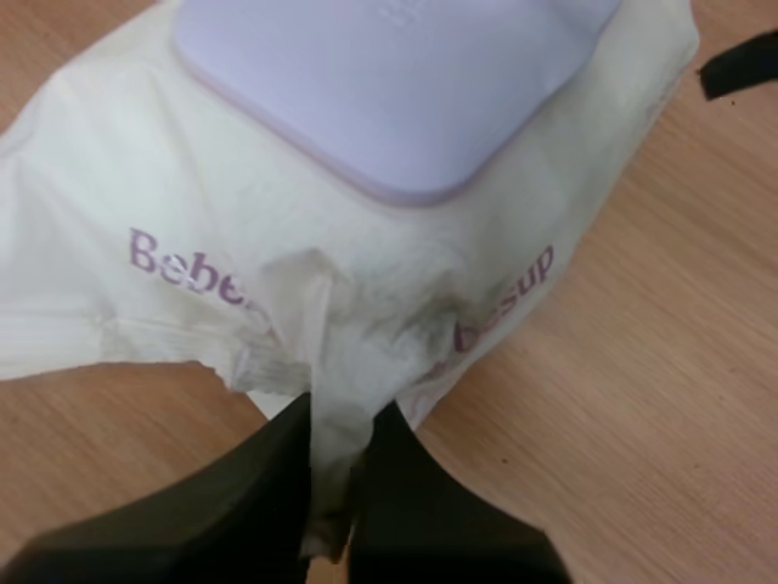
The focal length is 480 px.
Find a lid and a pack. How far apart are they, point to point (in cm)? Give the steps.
Lid: pixel (389, 85), depth ≈ 8.9 cm
Pack: pixel (184, 207), depth ≈ 9.5 cm
Gap in the image plane ≈ 4.7 cm
Depth gap = 9.5 − 8.9 = 0.6 cm
Total distance = √(gap in the image plane² + depth gap²) = √(4.7² + 0.6²) = 4.7 cm
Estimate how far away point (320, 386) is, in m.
0.092
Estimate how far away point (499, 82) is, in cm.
9.4
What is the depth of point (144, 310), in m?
0.119
